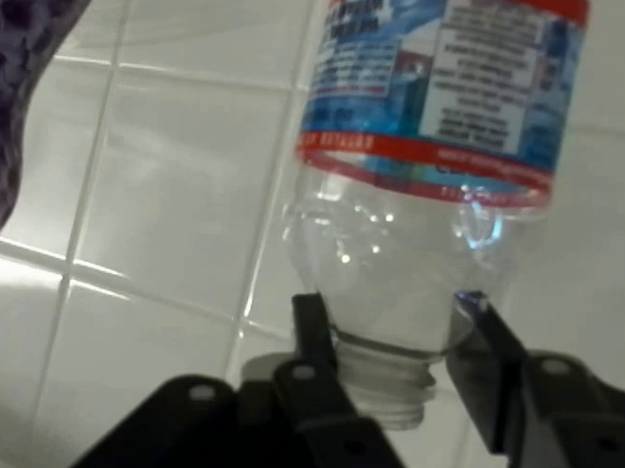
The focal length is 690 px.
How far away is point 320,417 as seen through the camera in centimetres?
10.6

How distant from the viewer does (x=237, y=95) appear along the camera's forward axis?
33.4cm

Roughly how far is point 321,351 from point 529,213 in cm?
5.2

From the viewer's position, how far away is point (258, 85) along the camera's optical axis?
1.079 feet

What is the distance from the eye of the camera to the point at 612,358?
25.1 centimetres

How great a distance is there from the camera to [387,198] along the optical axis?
14.3cm

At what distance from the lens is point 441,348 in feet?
0.51

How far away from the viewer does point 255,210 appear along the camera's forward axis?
32.2 cm

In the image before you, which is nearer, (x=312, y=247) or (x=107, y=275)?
(x=312, y=247)

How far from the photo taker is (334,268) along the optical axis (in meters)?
0.15

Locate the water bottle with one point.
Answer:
[440, 84]

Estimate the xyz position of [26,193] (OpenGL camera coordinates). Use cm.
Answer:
(-16.3, 2.3, -38.6)

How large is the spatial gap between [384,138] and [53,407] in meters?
0.29

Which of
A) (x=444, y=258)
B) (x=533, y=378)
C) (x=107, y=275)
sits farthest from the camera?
(x=107, y=275)

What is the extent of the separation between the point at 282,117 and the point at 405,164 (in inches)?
7.48

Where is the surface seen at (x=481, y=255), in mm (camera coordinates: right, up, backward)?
(35, -5, -146)

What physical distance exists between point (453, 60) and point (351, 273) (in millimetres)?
48

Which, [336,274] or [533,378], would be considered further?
[336,274]
